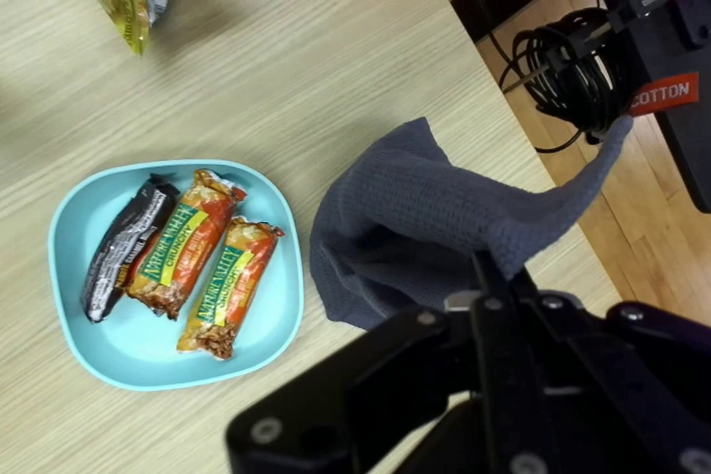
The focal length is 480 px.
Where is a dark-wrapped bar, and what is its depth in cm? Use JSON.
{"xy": [127, 249], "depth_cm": 38.3}
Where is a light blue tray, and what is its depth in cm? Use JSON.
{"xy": [141, 353], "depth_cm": 41.3}
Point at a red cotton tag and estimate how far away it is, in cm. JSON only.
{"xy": [665, 94], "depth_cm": 42.0}
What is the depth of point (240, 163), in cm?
42.5
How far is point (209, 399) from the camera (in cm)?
43.7
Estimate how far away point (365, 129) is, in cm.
45.1
